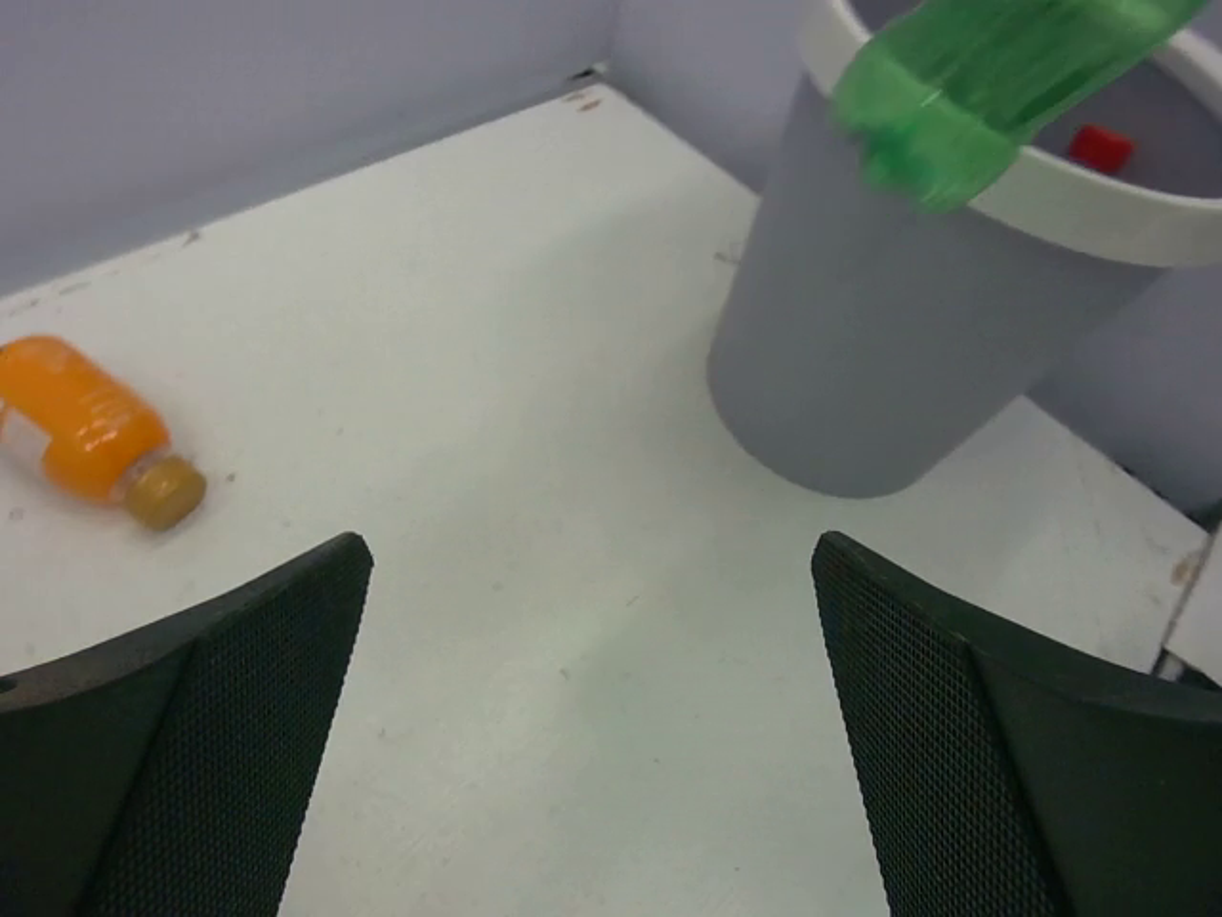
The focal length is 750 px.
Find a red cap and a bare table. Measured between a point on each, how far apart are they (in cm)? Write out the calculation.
Red cap: at (1098, 146), depth ≈ 43.9 cm
Bare table: at (535, 383), depth ≈ 53.5 cm
Difference in the image plane ≈ 37.1 cm
Depth difference = 53.5 - 43.9 = 9.6 cm
Total distance = sqrt(difference in the image plane^2 + depth difference^2) = sqrt(37.1^2 + 9.6^2) = 38.3 cm
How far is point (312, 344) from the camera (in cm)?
51.3
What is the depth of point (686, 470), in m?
0.518
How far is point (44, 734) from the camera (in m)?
0.071
